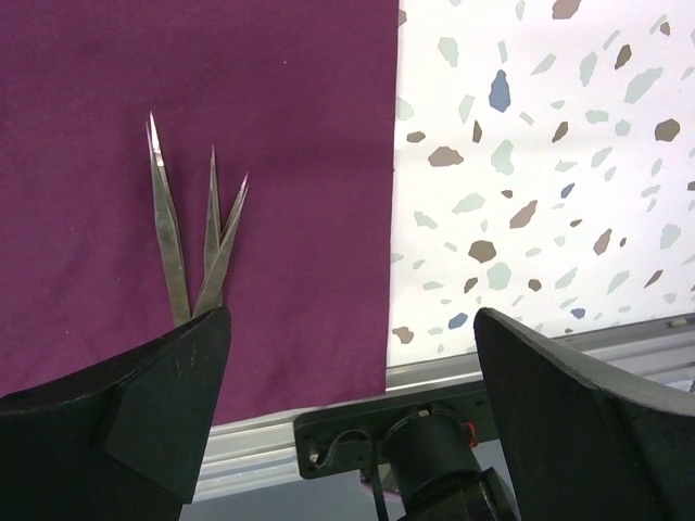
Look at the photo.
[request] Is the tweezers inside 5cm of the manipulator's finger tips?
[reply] No
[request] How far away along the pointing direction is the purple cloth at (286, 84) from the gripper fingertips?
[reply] 11.3cm
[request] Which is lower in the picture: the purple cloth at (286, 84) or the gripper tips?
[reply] The gripper tips
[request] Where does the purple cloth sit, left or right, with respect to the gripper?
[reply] Left
